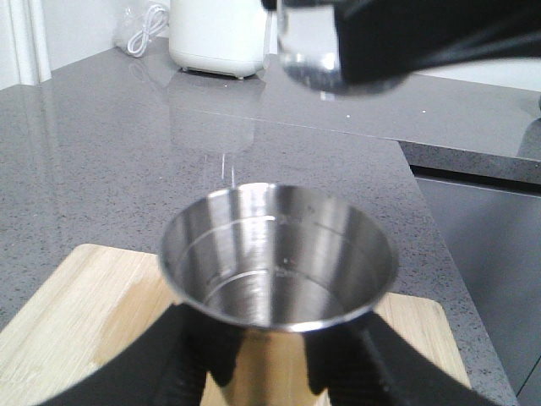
Input: What's farther from the viewpoint: the point at 269,112 or the point at 352,25?
Output: the point at 269,112
Input: Along the viewing direction, how far away is the point at 428,263? Measure in cm.
Output: 39.0 cm
Input: Check which of the point at 140,362 and the point at 59,246 is farther from the camera.
Output: the point at 59,246
Input: The point at 412,354 is how far from the camera? Measure in cm.
Output: 7.7 cm
Input: How far does the camera sit from the point at 108,205? Measure in cm.
Output: 40.3 cm
Input: How distant is the point at 352,25 from the point at 108,205? Measure in cm.
Output: 35.0 cm
